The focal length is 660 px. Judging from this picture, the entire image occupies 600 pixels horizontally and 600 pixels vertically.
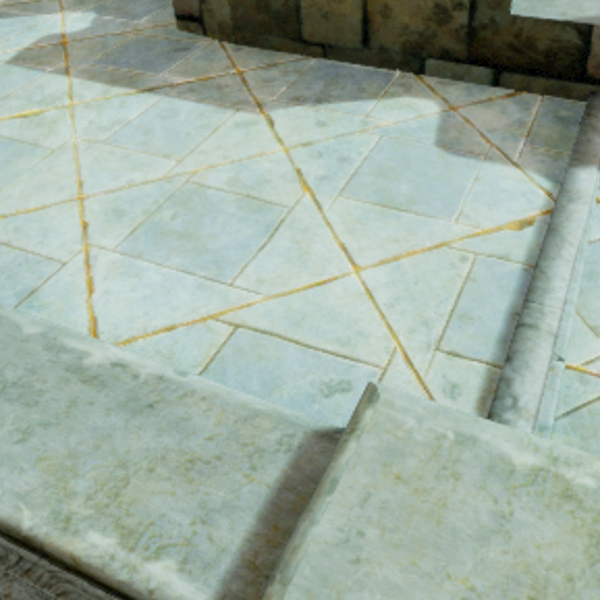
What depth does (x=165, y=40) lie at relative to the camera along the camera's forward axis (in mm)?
5562

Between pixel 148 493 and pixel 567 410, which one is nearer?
pixel 148 493

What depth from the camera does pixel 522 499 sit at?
203 centimetres

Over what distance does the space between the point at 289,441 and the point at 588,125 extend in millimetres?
2789

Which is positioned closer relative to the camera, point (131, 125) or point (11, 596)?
point (11, 596)

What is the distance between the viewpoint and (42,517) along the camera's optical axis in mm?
2449

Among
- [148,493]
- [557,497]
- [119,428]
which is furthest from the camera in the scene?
[119,428]

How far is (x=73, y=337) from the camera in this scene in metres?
3.00

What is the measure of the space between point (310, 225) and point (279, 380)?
3.34ft

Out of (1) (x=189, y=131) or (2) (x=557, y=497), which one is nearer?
(2) (x=557, y=497)

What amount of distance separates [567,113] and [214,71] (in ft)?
8.81

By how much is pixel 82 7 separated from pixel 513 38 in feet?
14.0

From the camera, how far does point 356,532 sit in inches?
80.0

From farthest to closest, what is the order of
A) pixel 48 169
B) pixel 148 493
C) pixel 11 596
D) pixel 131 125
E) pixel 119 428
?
pixel 131 125 → pixel 48 169 → pixel 11 596 → pixel 119 428 → pixel 148 493

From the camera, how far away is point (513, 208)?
3.56 meters

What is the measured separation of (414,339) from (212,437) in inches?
37.8

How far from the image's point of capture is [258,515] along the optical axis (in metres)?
2.36

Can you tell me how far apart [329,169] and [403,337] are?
1.39 metres

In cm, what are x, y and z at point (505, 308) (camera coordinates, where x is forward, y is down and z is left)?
(306, 3, -96)

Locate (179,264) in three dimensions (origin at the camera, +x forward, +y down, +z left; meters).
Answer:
(3.50, -0.21, 0.60)

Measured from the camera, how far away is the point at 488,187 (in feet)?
12.2

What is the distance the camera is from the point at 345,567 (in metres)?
1.97

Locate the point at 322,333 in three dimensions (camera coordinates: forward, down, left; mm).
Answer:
(3079, 127, -114)
